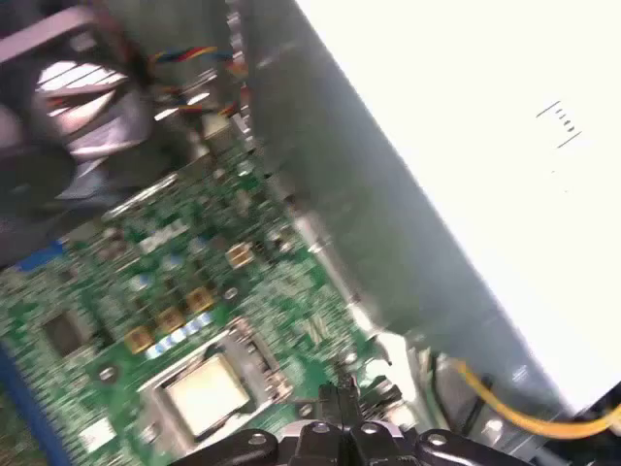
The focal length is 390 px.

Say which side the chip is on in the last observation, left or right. left
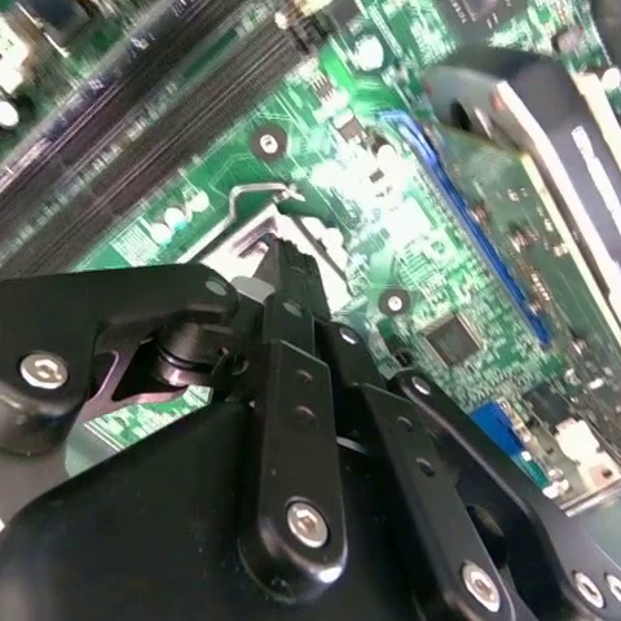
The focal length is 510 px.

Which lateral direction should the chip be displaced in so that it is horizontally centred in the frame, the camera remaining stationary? left
